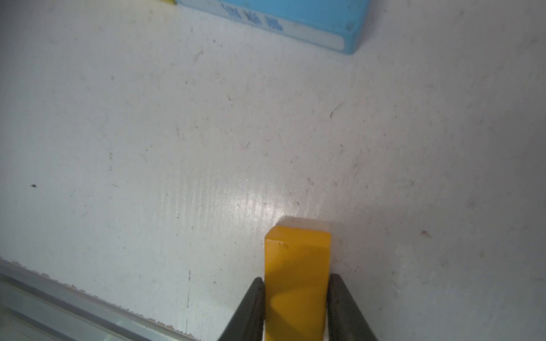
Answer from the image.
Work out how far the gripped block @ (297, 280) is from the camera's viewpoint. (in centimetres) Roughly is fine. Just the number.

8

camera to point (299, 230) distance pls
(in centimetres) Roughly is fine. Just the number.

9

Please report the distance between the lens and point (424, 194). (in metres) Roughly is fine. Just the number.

0.08

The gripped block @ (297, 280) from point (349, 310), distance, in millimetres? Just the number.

22

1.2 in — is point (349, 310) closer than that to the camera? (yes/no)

No.

